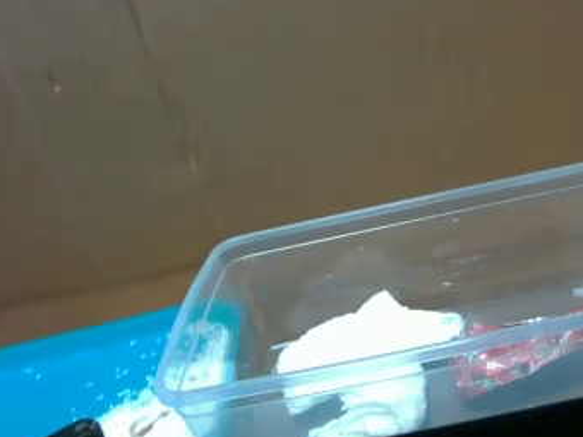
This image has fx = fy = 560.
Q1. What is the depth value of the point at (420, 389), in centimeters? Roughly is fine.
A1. Its depth is about 28 cm.

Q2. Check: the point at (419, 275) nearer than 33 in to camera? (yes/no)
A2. yes

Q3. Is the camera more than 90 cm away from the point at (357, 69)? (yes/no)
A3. no

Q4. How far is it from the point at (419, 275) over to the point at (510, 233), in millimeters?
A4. approx 79 mm

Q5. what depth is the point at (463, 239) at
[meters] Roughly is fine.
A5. Depth: 0.43 m.

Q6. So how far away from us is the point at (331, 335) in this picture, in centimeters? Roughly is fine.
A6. 40 cm.

